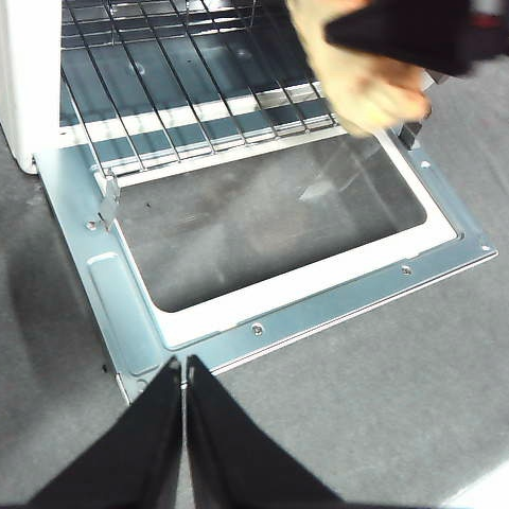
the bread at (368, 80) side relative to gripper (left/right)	Right.
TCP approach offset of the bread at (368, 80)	0.18 m.
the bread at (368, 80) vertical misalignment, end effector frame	0.07 m up.
